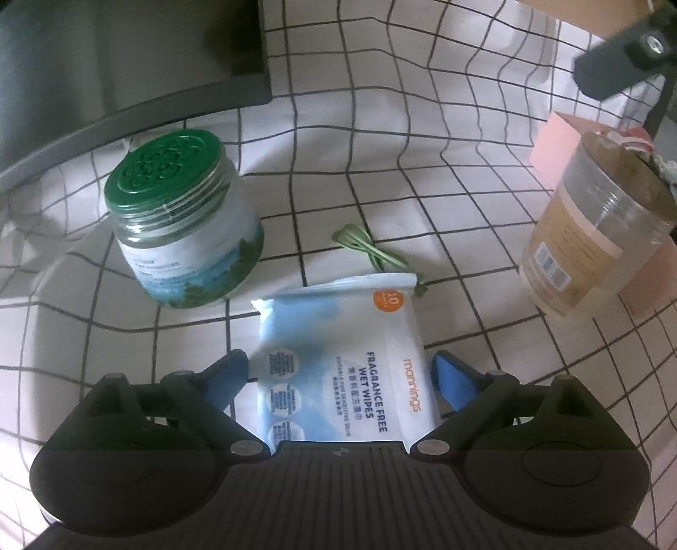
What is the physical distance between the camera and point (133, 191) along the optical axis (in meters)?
0.116

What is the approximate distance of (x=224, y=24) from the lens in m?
0.111

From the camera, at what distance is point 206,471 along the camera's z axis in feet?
0.163

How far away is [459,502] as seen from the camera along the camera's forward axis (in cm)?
4.2

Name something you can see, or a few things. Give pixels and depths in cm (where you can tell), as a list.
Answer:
- tan lid (633, 176)
- green-lidded jar (182, 220): 12.4 cm
- green hair tie (372, 254)

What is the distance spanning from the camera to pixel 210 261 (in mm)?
142

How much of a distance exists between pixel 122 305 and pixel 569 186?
267 millimetres

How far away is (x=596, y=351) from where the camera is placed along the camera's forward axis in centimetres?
15.2

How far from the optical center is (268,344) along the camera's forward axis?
14.4cm

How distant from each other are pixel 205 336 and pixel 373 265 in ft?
0.353

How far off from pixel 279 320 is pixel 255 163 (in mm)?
128

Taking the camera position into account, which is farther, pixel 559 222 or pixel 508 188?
pixel 508 188

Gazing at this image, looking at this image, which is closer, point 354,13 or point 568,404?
point 568,404

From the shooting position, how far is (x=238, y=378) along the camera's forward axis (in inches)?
4.81

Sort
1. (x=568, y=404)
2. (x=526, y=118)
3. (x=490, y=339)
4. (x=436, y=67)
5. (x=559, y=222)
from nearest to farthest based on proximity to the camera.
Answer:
(x=568, y=404) < (x=559, y=222) < (x=490, y=339) < (x=436, y=67) < (x=526, y=118)

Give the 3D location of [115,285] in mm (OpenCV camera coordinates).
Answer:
(-144, 5, 166)

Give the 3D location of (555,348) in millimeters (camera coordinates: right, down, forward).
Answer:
(132, 43, 156)

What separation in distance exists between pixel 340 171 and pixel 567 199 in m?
0.170
